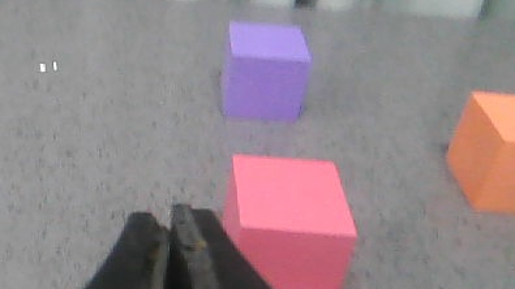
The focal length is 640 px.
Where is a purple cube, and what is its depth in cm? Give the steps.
Location: (266, 70)
Edges: (262, 119), (269, 24)
Span in pixels = √((269 − 262)² + (119 − 24)²) = 95 px
True span ≈ 7.7 cm
Distance from the camera = focal length × true span / span in pixels = 640 × 7.7 / 95 = 51.9 cm
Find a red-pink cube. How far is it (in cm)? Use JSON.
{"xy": [287, 220], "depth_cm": 32.5}
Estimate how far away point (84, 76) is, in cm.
54.9
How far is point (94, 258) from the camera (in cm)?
37.6
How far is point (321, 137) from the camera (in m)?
0.494
